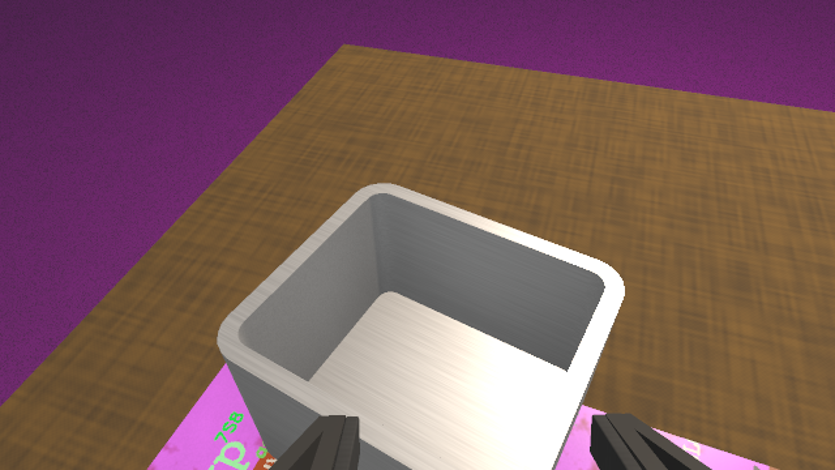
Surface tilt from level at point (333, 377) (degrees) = 0
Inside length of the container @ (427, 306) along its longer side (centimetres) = 8.7
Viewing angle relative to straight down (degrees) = 46
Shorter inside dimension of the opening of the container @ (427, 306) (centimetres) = 7.6
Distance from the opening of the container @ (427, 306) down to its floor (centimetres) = 5.6
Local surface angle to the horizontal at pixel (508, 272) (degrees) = 90
